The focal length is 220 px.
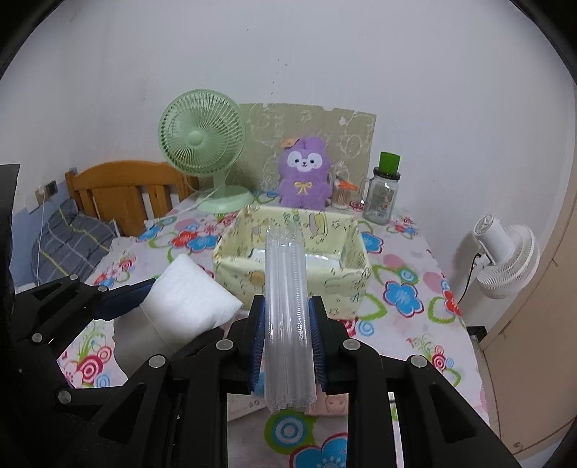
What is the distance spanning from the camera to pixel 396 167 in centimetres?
47.6

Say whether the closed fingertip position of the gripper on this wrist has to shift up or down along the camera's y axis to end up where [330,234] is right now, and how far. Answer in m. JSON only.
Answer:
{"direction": "up", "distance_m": 0.059}

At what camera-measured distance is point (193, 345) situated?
0.105m

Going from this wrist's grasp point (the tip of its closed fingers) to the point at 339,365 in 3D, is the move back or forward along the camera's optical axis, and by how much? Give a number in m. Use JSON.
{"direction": "back", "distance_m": 0.059}

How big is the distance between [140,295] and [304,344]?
112mm

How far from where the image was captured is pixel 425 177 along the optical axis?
58.3cm

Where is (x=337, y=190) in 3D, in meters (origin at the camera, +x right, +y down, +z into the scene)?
(0.140, -0.157, 0.591)

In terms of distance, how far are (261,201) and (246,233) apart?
0.287m

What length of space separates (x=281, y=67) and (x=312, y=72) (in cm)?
9.0

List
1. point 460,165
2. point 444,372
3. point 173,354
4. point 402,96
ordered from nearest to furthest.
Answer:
point 173,354 → point 444,372 → point 402,96 → point 460,165

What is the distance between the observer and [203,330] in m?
0.114

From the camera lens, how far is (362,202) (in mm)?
656

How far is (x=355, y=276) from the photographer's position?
25.1 cm

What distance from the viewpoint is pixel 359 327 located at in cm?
29.8

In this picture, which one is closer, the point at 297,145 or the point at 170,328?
the point at 170,328

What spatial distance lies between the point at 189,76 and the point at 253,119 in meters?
0.283

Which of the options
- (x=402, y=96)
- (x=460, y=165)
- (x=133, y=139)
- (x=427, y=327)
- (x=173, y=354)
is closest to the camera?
(x=173, y=354)

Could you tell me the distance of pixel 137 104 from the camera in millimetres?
564

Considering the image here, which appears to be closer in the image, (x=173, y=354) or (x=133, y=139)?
(x=173, y=354)

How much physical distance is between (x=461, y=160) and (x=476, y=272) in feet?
1.249

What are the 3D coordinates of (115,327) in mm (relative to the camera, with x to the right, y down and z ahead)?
(-115, 54, 109)

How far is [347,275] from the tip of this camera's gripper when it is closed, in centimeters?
14.0

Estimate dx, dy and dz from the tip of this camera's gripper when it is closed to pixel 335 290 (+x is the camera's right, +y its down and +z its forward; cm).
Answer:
(5.8, 1.7, 13.6)

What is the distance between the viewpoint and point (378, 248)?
0.465 meters

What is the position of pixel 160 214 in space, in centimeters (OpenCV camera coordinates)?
(-51.5, -13.4, 79.4)

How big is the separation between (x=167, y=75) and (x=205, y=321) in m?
0.819
